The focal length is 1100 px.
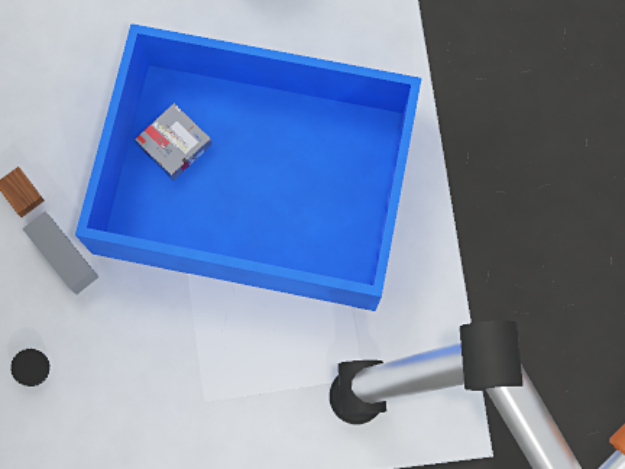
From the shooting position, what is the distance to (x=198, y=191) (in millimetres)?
1538

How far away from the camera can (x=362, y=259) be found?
4.985 feet

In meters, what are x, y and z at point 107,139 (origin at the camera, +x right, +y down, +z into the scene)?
(-0.270, -0.125, 1.432)

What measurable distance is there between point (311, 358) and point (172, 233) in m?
0.258

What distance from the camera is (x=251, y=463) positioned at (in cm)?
146.0

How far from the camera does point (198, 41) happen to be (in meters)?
1.464

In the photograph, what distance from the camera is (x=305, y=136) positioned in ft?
5.111

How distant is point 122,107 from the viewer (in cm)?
146.6

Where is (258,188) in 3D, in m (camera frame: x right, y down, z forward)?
(-0.077, -0.064, 1.540)

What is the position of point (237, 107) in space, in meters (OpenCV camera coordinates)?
(-0.107, -0.182, 1.566)

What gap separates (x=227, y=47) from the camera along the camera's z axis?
1.462m

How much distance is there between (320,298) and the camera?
1497mm

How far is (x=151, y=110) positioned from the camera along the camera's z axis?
1.564 m
